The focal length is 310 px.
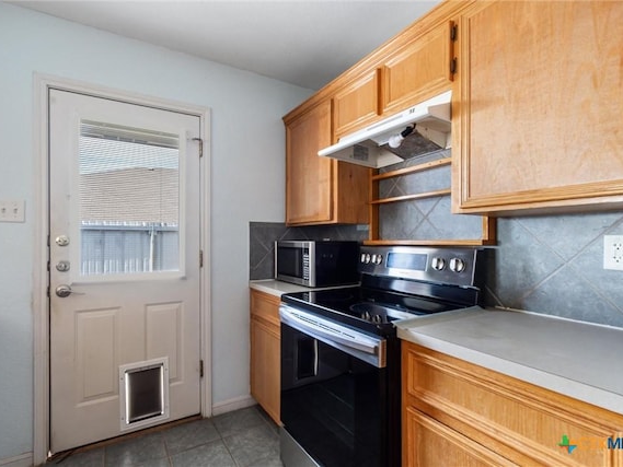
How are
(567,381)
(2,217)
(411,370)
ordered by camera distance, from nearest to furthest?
1. (567,381)
2. (411,370)
3. (2,217)

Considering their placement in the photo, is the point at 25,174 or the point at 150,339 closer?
the point at 25,174

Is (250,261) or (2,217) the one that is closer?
(2,217)

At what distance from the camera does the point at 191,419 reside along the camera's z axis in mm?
2002

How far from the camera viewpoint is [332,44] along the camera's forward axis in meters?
1.96

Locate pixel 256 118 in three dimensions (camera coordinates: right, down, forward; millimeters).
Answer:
(-407, -849, 2306)

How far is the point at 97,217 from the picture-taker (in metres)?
1.76

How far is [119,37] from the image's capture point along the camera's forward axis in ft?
6.04

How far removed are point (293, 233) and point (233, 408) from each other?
1307mm

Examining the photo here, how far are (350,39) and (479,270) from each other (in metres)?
1.53

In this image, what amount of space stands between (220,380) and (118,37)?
225 centimetres

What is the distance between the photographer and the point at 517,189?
1088 mm

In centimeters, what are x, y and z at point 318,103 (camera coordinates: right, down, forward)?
(4, -83, 201)

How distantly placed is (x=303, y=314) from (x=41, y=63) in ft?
6.30

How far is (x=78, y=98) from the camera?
1.72 meters

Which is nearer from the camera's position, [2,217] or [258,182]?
[2,217]

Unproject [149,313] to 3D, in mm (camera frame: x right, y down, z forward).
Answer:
(-1001, 493, 1903)

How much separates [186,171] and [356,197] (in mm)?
1110

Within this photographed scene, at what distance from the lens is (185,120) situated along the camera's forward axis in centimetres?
203

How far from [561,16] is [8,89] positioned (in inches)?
93.9

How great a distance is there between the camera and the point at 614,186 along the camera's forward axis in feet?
2.88

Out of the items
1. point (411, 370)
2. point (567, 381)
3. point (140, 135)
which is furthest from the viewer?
point (140, 135)

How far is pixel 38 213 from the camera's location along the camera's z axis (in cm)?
161
